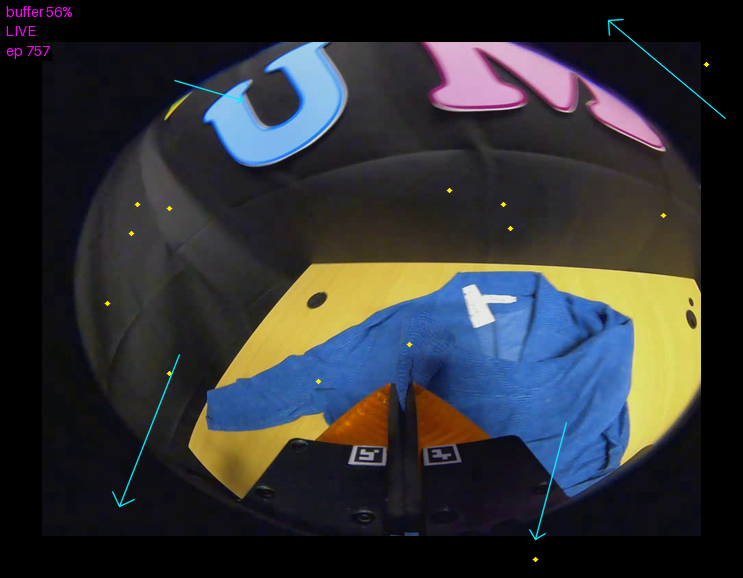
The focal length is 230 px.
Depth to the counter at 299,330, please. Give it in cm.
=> around 42.6 cm
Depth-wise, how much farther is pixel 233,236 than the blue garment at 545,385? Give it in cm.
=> around 38.8 cm
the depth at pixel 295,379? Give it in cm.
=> around 33.1 cm
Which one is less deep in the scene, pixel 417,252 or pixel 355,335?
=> pixel 355,335
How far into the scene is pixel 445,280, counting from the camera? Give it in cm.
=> around 39.3 cm
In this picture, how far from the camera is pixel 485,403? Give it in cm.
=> around 18.4 cm
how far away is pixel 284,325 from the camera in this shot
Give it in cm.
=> around 45.5 cm
